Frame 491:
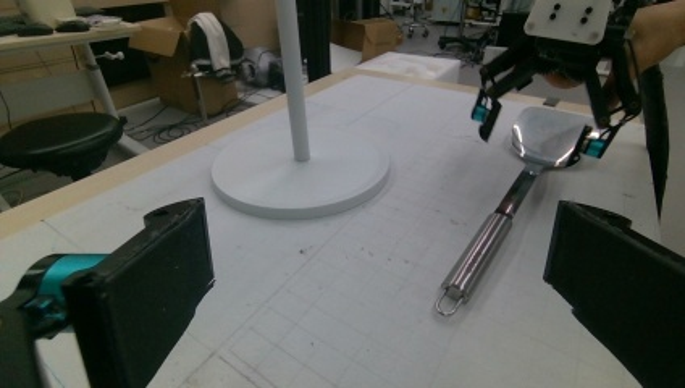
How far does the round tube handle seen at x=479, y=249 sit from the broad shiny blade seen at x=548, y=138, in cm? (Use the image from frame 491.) 25.3
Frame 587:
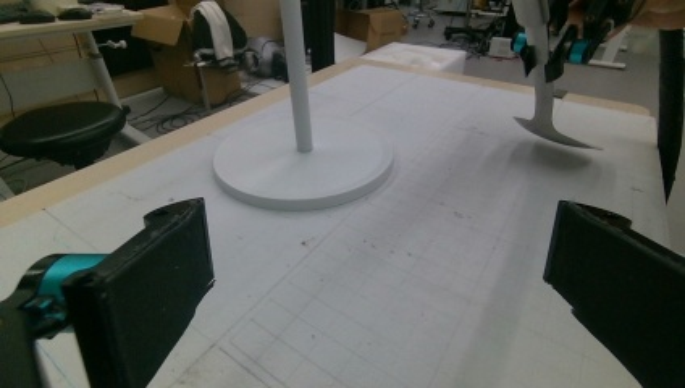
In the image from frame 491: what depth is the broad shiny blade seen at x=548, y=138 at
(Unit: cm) 44.9
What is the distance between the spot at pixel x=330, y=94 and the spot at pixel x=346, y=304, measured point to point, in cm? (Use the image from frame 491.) 46.9
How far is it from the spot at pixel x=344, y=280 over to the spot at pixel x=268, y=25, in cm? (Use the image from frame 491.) 272.9
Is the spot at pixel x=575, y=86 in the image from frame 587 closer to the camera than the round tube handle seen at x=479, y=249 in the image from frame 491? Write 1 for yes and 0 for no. 0
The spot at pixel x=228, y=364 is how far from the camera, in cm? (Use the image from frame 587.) 21.3
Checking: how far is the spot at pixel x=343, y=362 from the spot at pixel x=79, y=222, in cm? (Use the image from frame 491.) 29.4
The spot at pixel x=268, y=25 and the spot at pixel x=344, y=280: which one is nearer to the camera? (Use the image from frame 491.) spot at pixel x=344, y=280
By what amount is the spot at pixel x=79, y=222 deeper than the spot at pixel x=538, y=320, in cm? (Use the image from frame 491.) 9.6
